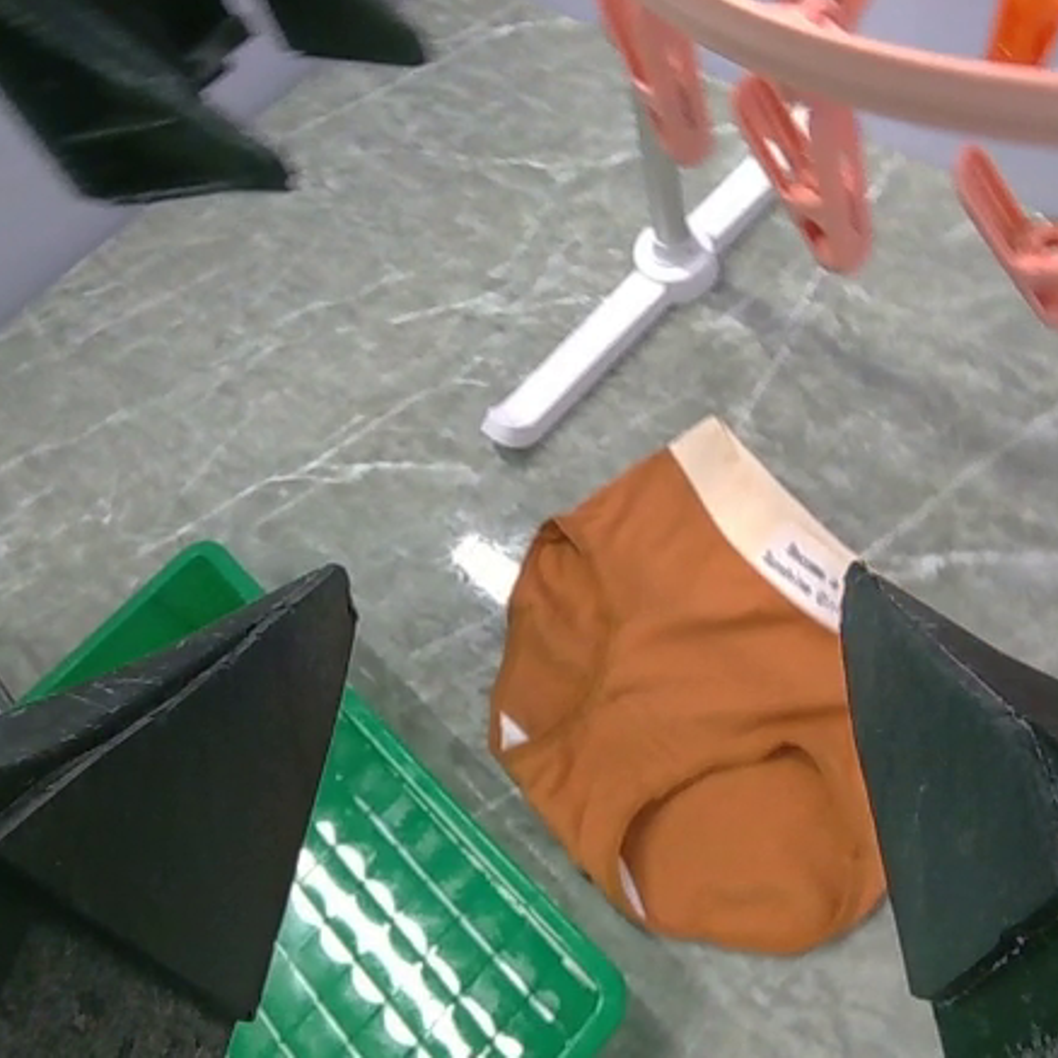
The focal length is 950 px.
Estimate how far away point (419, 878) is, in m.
0.51
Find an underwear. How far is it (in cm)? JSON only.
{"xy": [672, 730], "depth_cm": 52.4}
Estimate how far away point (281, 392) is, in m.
0.71
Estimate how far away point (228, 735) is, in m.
0.10
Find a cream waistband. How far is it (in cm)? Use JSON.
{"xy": [747, 503], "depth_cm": 58.5}
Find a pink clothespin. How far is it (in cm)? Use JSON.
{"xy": [812, 163], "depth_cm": 24.0}
